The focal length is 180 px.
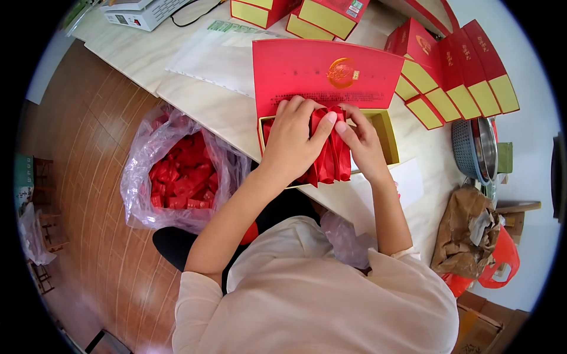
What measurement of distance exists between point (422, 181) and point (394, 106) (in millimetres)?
224

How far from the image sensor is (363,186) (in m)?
0.370

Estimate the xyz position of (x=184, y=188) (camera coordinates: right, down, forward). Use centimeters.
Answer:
(-44.4, 4.3, 68.2)

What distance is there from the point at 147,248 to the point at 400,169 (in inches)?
53.52

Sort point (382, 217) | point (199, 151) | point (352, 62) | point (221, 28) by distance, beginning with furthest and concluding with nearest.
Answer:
1. point (199, 151)
2. point (221, 28)
3. point (382, 217)
4. point (352, 62)

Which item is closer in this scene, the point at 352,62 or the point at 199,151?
the point at 352,62

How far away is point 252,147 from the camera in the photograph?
0.338 metres

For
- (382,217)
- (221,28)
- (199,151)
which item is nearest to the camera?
(382,217)

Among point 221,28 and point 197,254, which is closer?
point 197,254

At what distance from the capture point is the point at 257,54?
194 millimetres

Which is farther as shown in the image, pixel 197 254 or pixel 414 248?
pixel 414 248

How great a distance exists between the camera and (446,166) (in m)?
0.445

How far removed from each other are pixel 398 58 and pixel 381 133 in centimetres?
17.3

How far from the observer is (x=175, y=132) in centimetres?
49.3

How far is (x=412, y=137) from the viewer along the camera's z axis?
410 mm

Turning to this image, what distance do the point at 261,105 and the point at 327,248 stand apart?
0.400 metres

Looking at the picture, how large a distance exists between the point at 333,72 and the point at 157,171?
79.3cm

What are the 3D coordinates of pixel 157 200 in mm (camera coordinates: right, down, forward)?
(-569, 97, 630)

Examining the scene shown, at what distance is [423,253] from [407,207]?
18.6 cm

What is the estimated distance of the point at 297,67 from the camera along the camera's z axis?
222 mm

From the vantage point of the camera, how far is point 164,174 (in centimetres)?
65.3

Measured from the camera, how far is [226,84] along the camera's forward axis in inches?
12.69

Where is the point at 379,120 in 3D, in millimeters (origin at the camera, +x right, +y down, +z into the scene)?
(199, -127, 354)
